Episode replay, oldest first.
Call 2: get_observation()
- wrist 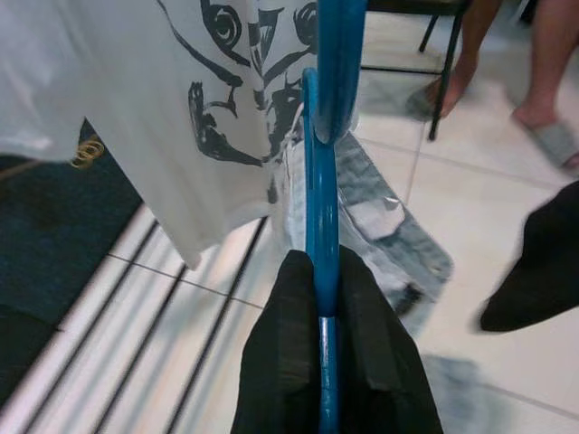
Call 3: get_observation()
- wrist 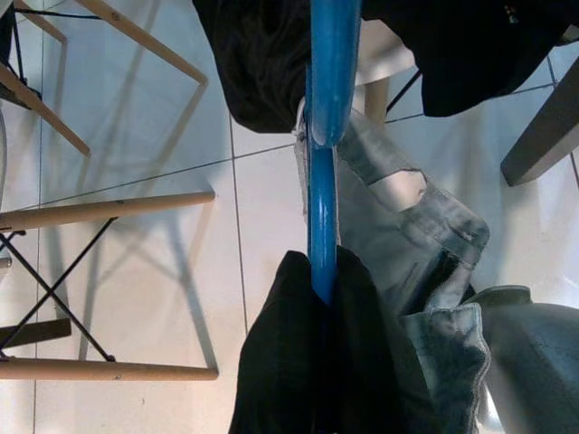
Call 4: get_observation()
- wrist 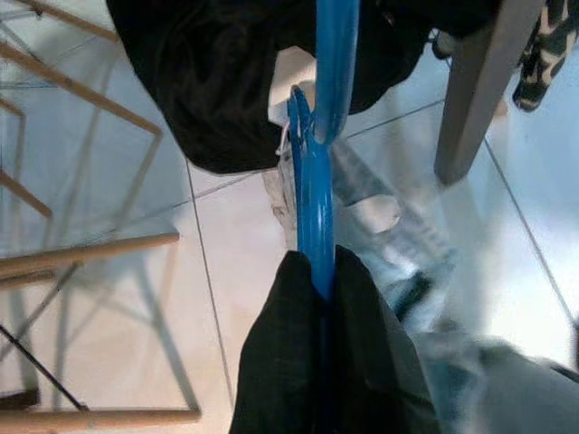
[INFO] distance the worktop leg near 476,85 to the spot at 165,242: 24 in
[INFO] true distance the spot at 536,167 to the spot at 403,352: 26 in
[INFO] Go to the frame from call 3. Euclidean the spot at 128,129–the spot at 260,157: 13 in
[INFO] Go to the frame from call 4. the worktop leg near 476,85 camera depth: 13 in
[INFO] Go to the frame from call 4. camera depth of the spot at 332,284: 3 in
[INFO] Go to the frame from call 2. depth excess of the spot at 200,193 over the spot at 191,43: 7 in
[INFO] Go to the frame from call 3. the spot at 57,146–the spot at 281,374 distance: 41 in
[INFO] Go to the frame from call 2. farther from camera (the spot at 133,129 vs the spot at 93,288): the spot at 93,288
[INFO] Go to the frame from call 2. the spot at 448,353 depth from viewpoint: 29 in
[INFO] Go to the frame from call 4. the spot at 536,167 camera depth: 23 in
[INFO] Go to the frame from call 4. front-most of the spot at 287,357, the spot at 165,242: the spot at 287,357
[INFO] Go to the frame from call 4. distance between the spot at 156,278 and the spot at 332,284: 29 in
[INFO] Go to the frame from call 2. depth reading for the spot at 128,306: 33 in
